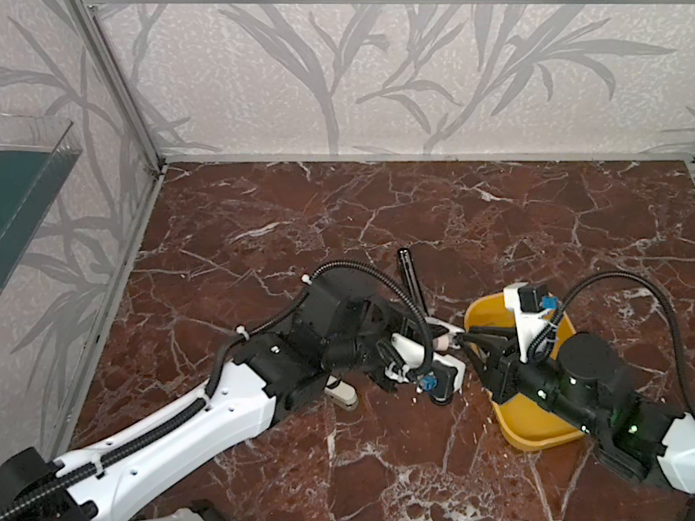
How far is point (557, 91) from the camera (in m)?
1.162
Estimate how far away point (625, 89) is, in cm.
116.3
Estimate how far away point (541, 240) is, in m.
1.107
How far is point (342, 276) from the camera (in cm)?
60.9
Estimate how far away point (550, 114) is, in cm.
120.4
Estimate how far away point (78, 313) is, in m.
1.010
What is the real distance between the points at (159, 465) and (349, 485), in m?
0.424
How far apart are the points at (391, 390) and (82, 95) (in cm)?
76.5
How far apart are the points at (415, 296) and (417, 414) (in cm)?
19.7
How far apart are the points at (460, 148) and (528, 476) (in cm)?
67.5
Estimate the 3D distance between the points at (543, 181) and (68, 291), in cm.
91.1
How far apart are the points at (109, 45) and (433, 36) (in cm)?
58.3
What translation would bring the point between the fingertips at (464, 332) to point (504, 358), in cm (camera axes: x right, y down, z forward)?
3.7, 1.0, -10.1
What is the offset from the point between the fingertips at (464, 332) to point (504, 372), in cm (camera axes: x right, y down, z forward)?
3.7, 2.6, -10.2
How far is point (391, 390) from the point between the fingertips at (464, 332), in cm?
14.7
